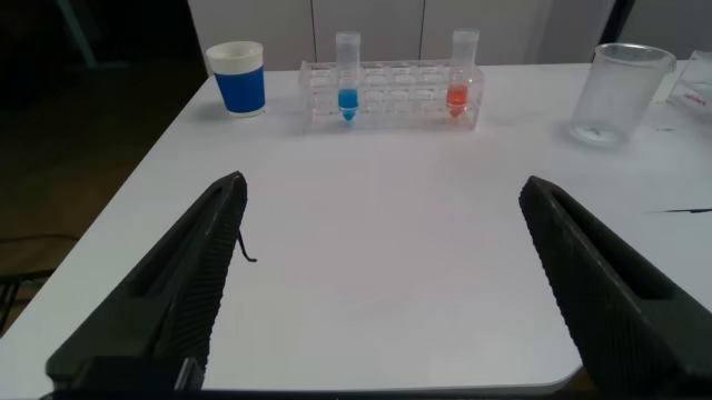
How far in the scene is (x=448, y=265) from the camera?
313mm

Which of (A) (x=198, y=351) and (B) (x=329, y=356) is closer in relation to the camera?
(A) (x=198, y=351)

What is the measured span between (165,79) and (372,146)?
2.79 metres

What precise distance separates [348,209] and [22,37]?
135.51 inches

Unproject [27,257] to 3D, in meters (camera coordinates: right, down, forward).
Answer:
(-1.239, 0.226, 1.369)

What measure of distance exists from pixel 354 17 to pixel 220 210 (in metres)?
1.37

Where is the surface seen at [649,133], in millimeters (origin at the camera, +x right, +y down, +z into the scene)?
(400, -87, 475)

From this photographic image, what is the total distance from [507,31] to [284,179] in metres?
1.04

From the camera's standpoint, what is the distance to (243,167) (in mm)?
435

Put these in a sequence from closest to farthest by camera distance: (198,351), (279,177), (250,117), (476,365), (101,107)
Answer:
(198,351), (476,365), (279,177), (250,117), (101,107)

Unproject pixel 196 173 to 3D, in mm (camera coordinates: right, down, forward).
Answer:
(-182, -30, 427)

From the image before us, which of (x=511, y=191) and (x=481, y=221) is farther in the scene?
(x=511, y=191)

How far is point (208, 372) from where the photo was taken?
0.24m

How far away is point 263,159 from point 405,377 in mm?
304

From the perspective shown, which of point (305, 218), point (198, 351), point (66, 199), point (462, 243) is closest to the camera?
point (198, 351)

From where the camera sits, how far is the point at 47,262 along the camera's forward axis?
134.6cm

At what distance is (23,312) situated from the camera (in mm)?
285

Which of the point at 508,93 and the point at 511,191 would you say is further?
the point at 508,93

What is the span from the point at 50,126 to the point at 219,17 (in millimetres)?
1740

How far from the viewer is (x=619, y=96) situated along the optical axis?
1.377 feet

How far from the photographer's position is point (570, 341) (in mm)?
257

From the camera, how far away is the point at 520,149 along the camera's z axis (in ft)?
1.48

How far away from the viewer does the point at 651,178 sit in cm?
40.0
